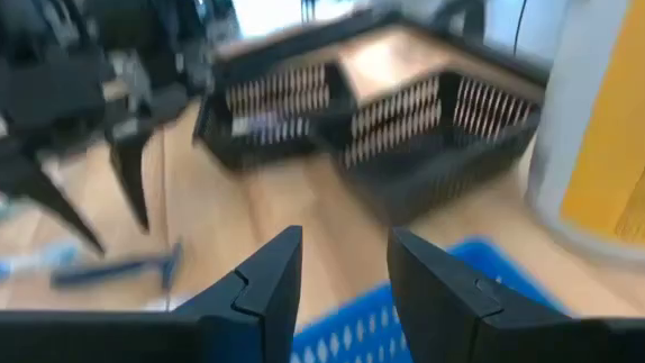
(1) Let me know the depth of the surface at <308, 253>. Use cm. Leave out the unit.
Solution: 27.5
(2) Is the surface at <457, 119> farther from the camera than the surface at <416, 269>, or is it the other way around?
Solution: surface at <457, 119>
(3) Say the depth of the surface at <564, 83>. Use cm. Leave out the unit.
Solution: 19.7
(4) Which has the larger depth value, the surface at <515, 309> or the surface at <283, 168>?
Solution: surface at <283, 168>
